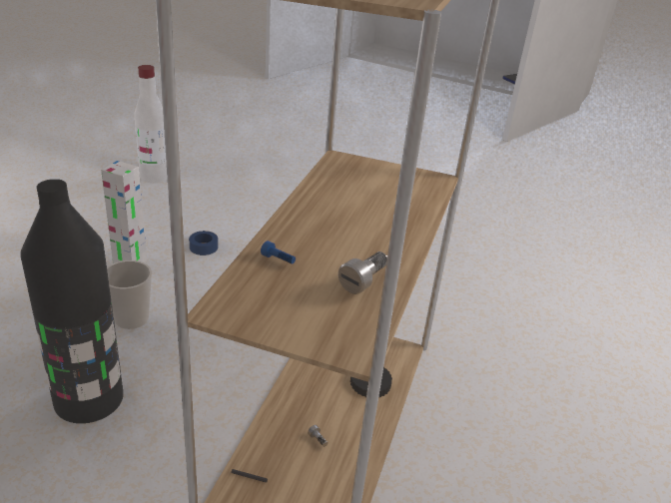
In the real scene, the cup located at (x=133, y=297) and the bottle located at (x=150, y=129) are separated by 47.0cm, point to point.
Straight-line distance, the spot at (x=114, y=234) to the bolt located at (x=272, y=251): 51.1cm.
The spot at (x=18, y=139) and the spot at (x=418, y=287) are 97.6cm apart.
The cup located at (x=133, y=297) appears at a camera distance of 92.7cm.
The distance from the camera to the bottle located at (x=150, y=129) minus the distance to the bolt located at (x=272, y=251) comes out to 63.7cm.
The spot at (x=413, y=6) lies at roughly 37.6cm from the camera.
